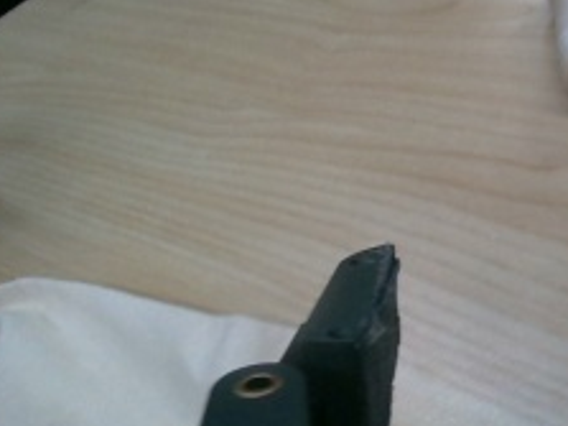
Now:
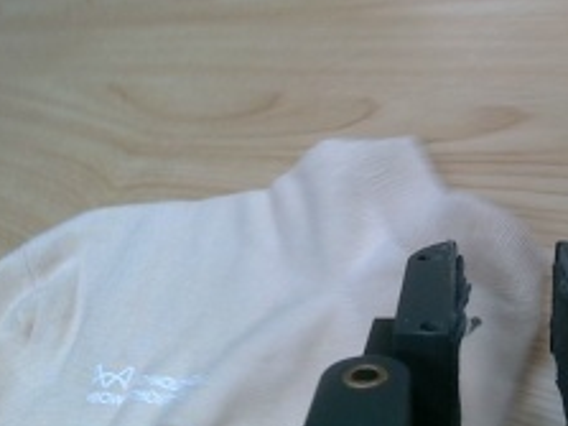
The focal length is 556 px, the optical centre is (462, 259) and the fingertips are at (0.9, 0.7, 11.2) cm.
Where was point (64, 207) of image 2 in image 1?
[287, 60]
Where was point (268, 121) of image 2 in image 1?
[449, 16]
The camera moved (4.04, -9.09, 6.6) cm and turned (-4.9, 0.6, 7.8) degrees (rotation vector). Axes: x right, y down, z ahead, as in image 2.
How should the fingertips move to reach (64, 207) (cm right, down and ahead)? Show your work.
Match in image 1: (287, 60)
Lens distortion: small
Without the rotation = (287, 60) rotated by (4.9, -0.6, -7.8) degrees = (245, 31)
Parallax in x = 245 - 64 = 181 px
Pixels from centre = 245 - 462 = -217 px
Depth = (focal length * move right - pixels from centre * move ahead) / parallax = (556 * 4.04 - (-217) * 6.6) / 181 = (2246.24 - (-1432.2)) / 181 = 3678.44 / 181 = 20.3 cm
Right of the camera: about -14.7 cm
Down from the camera: about -1.9 cm
From the fingertips = (right, down, depth) - fingertips = (-14.7, -1.9, 20.3) - (0.9, 0.7, 11.2) = (-15.6, -2.6, 9.1) cm
Is that point where the fingertips would close? no
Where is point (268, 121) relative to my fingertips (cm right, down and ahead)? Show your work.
Match in image 1: (449, 16)
Lens distortion: small
Without the rotation = (449, 16) rotated by (4.9, -0.6, -7.8) degrees = (405, -38)
Parallax in y = -38 - 121 = -159 px
Pixels from centre = -38 - 259 = -297 px
Depth = (focal length * move down - pixels from centre * move ahead) / parallax = (556 * (-9.09) - (-297) * 6.6) / (-159) = (-5054.04 - (-1960.2)) / (-159) = -3093.84 / (-159) = 19.5 cm
Right of the camera = (x - centre x) * depth / focal length = (268 - 462) * 19.5 / 556 = -6.8 cm
Down from the camera = (y - centre y) * depth / focal length = (121 - 259) * 19.5 / 556 = -4.8 cm
From the fingertips = (right, down, depth) - fingertips = (-6.8, -4.8, 19.5) - (0.9, 0.7, 11.2) = (-7.7, -5.5, 8.3) cm
Is that point where the fingertips would close? no
